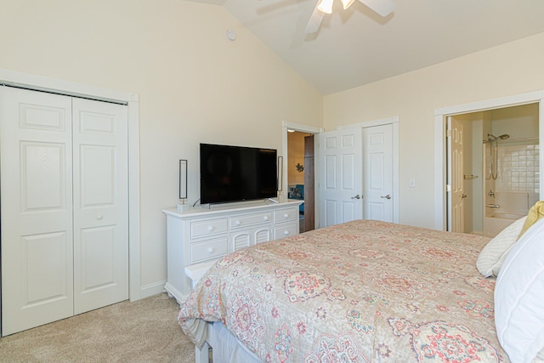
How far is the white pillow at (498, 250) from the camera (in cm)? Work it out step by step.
Opposite edges: (523, 217), (487, 277)
Real span ≈ 30.9 cm
Span in the image = sqrt((523 - 487)^2 + (277 - 217)^2) = 70 px
Focal length ≈ 260 px
Depth = focal length * real span / span in the image = 260 * 30.9 / 70 = 114.8 cm
